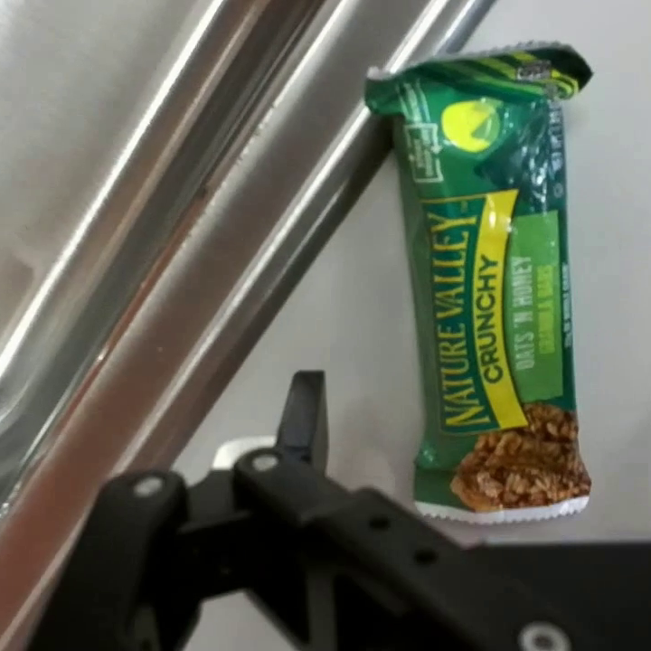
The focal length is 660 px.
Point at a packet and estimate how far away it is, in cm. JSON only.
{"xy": [476, 107], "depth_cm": 16.6}
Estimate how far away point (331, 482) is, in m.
0.110
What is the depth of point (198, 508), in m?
0.112
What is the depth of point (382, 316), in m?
0.207
